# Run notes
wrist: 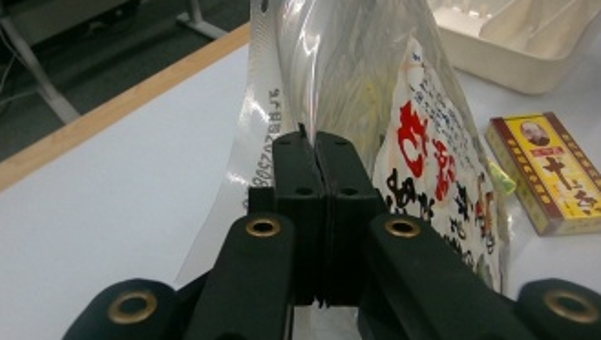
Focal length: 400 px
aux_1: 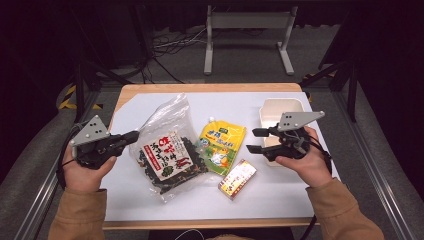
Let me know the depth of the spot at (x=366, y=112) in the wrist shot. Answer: About 5 inches
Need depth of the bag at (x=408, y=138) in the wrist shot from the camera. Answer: About 5 inches
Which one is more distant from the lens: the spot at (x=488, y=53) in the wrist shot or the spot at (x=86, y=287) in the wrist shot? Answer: The spot at (x=488, y=53) in the wrist shot
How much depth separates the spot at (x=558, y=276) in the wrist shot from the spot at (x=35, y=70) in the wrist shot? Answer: About 47 inches
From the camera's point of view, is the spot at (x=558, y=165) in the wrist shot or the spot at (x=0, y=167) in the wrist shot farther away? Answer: The spot at (x=0, y=167) in the wrist shot
